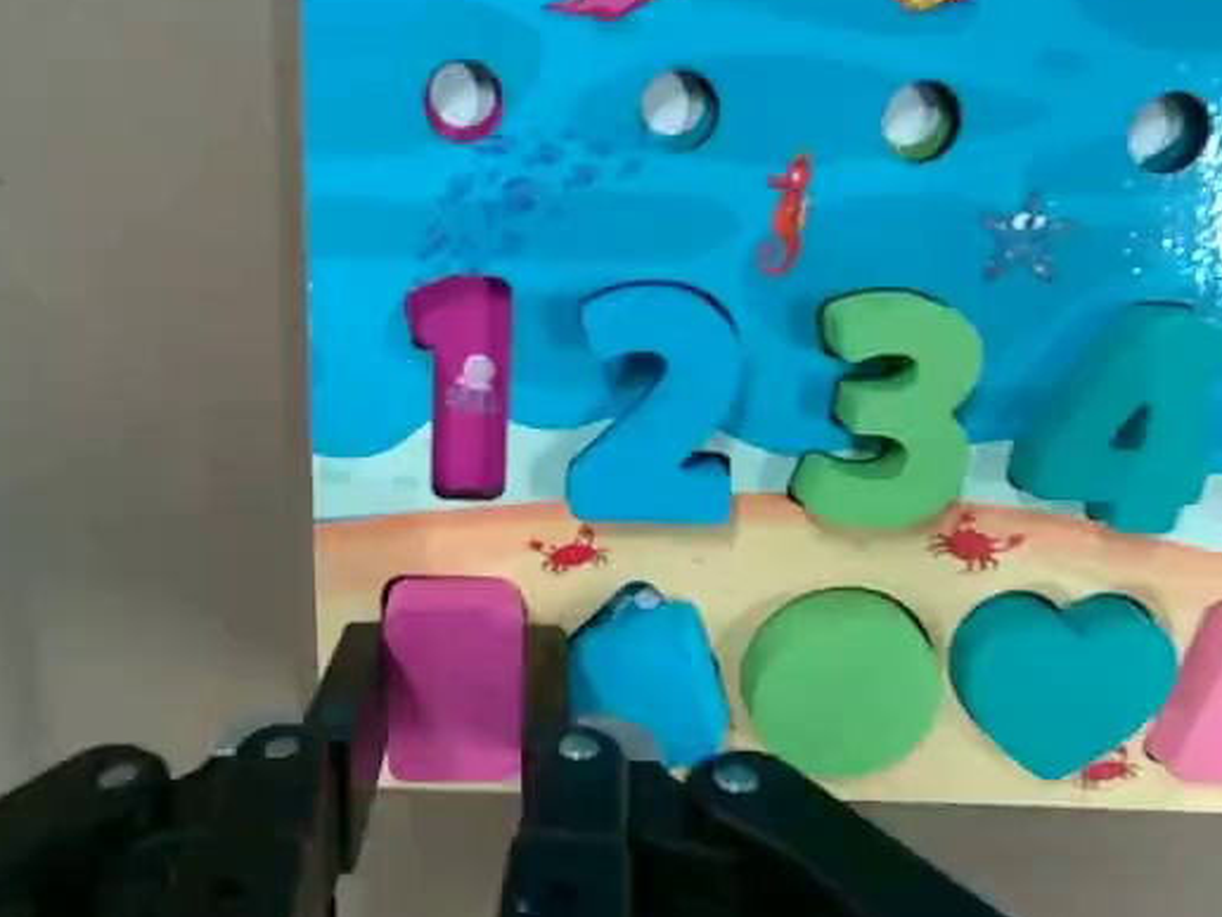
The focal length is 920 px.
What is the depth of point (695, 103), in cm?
14.4
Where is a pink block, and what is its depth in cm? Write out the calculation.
Position in the image: (451, 629)
Opposite edges: (454, 579), (454, 780)
Span in pixels = 780 - 579 = 201 px
Physical span ≈ 3.4 cm
Depth = focal length * physical span / span in pixels = 920 * 3.4 / 201 = 15.6 cm
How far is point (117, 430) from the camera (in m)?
0.162
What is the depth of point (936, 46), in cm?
14.0
